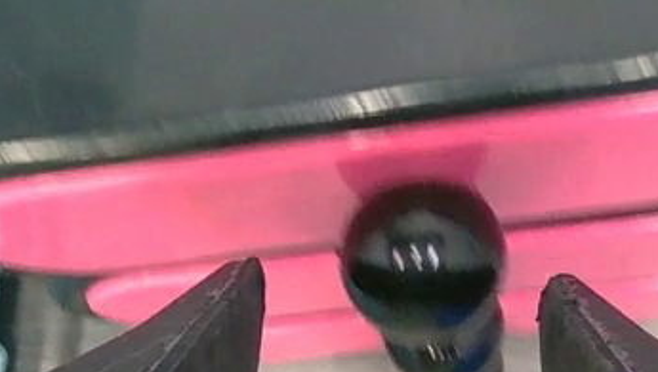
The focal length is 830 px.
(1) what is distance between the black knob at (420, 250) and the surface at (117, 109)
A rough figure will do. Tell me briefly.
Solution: Roughly 54mm in a straight line.
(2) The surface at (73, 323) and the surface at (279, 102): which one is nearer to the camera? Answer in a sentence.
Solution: The surface at (279, 102) is closer to the camera.
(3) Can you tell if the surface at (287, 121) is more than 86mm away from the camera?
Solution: Yes.
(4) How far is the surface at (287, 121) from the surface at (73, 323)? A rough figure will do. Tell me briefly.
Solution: About 221mm apart.
